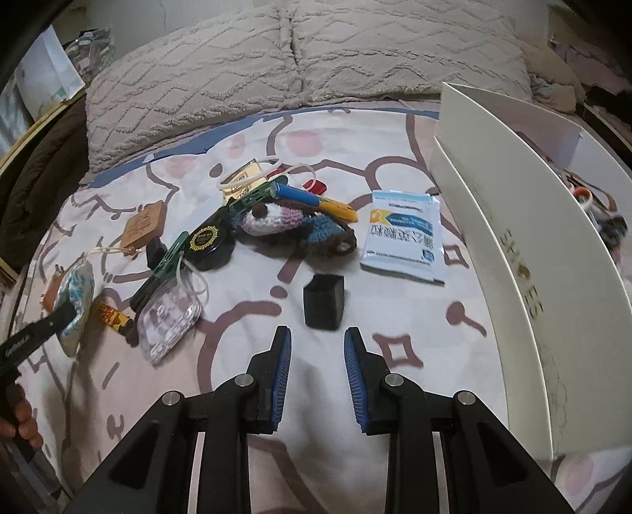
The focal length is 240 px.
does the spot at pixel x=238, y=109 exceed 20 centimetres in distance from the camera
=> Yes
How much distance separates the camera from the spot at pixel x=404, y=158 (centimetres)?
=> Approximately 26 centimetres.
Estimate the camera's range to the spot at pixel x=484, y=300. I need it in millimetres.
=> 158 millimetres or so.
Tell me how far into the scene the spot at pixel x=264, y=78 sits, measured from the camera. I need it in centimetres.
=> Its depth is about 40 centimetres.
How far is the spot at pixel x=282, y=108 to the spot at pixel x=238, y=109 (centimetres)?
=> It's about 10 centimetres.
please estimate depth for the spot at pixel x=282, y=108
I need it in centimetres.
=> Roughly 43 centimetres from the viewpoint.
